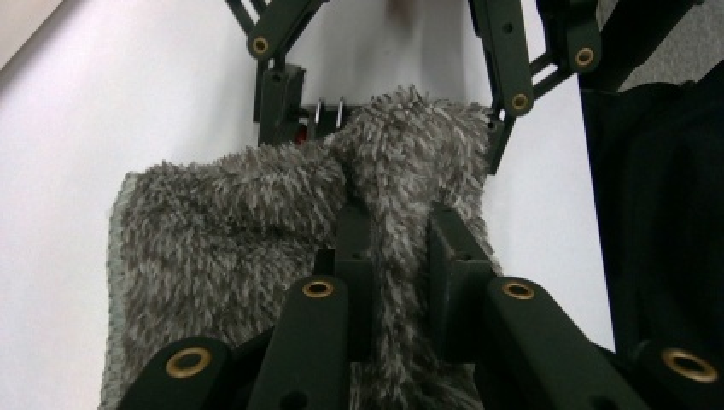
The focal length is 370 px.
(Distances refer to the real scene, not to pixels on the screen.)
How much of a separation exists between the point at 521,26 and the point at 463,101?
56mm

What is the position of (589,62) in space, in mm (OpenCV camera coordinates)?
(78, -49, 125)

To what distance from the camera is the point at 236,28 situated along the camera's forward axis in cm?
18.1

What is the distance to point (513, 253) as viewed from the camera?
0.155 meters

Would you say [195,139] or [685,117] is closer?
[195,139]

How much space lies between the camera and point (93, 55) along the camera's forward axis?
0.573 ft

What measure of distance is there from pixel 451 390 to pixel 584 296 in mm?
99

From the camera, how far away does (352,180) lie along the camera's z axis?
3.86 inches

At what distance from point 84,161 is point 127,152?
1.8 cm

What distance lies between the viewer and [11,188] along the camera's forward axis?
0.510 ft

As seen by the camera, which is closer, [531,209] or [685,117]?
[531,209]

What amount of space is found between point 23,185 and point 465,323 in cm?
18.6

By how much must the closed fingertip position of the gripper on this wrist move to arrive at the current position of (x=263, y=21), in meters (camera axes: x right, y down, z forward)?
(-0.042, -0.069, 0.009)

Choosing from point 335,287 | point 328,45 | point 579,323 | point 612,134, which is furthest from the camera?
point 612,134

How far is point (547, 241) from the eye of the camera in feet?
0.514

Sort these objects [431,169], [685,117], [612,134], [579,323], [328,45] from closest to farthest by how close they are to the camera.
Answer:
1. [431,169]
2. [579,323]
3. [328,45]
4. [685,117]
5. [612,134]

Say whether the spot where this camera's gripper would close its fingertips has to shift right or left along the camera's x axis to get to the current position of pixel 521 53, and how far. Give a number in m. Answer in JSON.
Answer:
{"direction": "right", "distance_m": 0.043}

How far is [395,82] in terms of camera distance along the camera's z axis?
0.575 ft

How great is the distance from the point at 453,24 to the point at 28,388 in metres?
0.236

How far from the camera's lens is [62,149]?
6.35 inches

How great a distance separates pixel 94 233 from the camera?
0.152 m

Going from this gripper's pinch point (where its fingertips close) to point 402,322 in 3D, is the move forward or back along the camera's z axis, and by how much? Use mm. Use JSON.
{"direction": "back", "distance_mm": 29}

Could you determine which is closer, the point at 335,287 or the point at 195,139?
the point at 335,287

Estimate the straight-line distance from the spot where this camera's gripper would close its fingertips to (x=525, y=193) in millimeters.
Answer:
80

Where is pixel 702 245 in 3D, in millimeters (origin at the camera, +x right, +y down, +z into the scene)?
(196, 23, 212)

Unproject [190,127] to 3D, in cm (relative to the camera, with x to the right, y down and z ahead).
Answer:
(-7.7, -3.5, 16.6)

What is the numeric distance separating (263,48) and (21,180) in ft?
0.404
